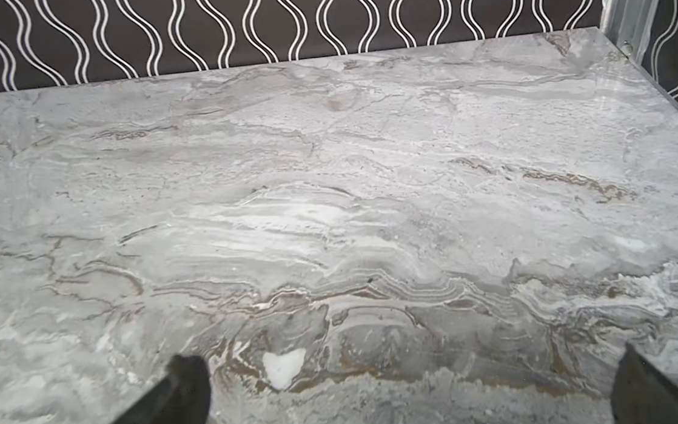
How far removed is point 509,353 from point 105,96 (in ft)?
1.420

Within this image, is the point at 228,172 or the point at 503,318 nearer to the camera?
the point at 503,318

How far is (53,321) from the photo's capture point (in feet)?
0.898

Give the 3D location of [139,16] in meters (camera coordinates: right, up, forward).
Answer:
(-0.209, 0.200, 0.459)

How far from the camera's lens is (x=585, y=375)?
183 mm

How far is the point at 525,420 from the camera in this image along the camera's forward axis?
18.0 cm

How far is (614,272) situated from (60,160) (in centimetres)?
42.1

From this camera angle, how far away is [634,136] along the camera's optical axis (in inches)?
10.43

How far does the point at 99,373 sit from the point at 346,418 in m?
0.131

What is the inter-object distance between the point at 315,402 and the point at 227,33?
1.265 feet

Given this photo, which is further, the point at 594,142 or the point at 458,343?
the point at 594,142

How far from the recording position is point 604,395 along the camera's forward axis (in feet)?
0.579

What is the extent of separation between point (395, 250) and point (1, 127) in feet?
1.323

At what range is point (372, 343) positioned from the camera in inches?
8.62

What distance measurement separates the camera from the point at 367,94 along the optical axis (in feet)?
1.198

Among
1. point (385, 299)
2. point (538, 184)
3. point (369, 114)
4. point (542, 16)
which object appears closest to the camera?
point (385, 299)

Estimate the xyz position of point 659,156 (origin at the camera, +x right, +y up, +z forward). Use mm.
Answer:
(224, 35, 248)

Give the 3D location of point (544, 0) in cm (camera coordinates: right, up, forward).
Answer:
(22.6, 21.8, 39.2)

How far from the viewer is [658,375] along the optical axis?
3.04 inches

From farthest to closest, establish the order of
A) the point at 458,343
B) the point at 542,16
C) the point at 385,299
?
the point at 542,16 > the point at 385,299 > the point at 458,343

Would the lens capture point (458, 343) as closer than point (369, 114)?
Yes

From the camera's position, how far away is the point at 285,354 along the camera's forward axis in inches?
8.93

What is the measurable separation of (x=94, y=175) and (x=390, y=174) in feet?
0.768
